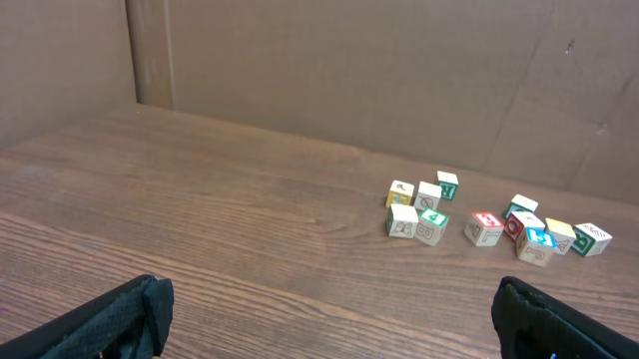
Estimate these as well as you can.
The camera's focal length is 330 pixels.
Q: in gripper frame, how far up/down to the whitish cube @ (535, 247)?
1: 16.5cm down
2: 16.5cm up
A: 1
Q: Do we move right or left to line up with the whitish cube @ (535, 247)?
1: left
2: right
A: 2
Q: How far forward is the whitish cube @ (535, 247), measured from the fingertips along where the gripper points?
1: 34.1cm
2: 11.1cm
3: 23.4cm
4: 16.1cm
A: 3
